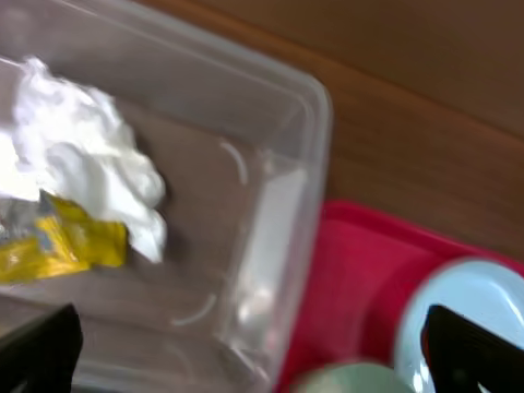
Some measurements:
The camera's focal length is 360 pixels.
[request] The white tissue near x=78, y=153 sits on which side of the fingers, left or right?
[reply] left
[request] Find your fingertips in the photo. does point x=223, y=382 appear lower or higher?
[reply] lower
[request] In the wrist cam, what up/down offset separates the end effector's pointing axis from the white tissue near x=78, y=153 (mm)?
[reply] up 3 millimetres
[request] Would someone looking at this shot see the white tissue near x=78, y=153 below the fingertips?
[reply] no
